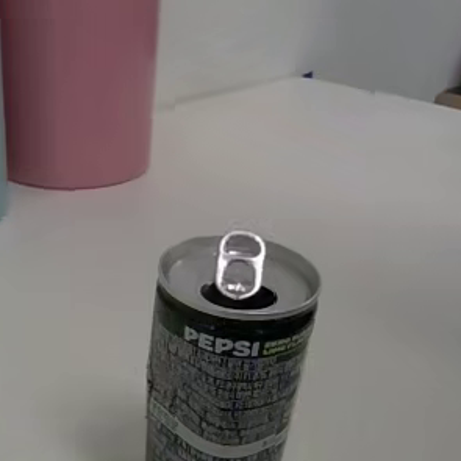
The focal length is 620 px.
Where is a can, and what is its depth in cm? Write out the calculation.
Pixel: (227, 403)
Opposite edges: (148, 373), (296, 394)
Size in the image = √((296 − 148)² + (394 − 373)²) = 149 px
Real size ≈ 5.1 cm
Distance from the camera = focal length × real size ÷ size in the image = 620 × 5.1 ÷ 149 = 21.2 cm
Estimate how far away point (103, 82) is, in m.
0.487
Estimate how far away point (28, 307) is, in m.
0.373
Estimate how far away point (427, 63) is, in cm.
130.6
